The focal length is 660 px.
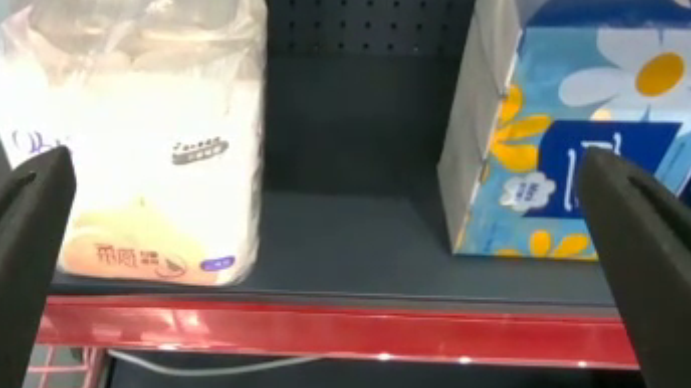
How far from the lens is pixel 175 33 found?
0.404 m

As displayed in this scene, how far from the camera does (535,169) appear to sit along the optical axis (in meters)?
0.438

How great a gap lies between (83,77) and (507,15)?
0.249 metres

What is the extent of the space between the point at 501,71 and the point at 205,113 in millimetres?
173

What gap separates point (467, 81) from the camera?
0.481 metres

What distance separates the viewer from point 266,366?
34.87 inches

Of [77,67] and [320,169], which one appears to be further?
[320,169]

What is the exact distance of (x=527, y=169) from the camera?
438 mm

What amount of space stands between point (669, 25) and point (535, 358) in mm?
243

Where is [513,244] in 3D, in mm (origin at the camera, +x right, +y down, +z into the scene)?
(120, 37, 496)

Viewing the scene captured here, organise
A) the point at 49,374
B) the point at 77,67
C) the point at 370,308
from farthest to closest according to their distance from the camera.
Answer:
the point at 49,374, the point at 370,308, the point at 77,67

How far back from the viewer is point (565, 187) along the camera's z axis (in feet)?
1.486

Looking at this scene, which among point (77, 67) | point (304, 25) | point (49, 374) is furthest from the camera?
point (49, 374)

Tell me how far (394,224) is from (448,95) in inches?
6.75

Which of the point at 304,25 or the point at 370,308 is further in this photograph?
the point at 304,25

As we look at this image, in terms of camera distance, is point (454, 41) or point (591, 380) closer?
point (454, 41)

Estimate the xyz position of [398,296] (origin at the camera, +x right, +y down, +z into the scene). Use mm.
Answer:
(37, 74, 484)

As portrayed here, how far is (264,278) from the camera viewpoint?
48.3 cm

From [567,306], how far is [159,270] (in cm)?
29.0

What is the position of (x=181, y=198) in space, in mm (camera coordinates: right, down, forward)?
(-104, 3, 411)

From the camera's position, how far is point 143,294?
46.5 cm

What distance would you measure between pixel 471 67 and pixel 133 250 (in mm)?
265

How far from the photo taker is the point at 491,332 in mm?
485
